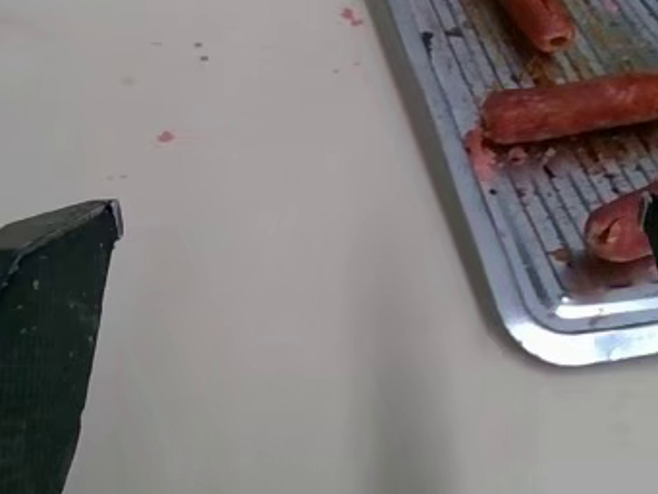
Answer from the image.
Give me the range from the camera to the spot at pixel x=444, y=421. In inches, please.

6.5 inches

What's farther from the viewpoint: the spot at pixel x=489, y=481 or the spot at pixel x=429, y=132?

the spot at pixel x=429, y=132

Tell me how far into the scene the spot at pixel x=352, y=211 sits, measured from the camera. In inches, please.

7.9 inches

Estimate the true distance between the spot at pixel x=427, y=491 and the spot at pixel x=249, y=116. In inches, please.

4.6 inches

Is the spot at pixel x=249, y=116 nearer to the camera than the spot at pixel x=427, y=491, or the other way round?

the spot at pixel x=427, y=491

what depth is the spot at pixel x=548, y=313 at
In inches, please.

7.3 inches

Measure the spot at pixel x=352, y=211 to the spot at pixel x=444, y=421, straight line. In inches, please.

2.4 inches

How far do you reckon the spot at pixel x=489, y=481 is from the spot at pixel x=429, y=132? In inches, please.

4.2 inches

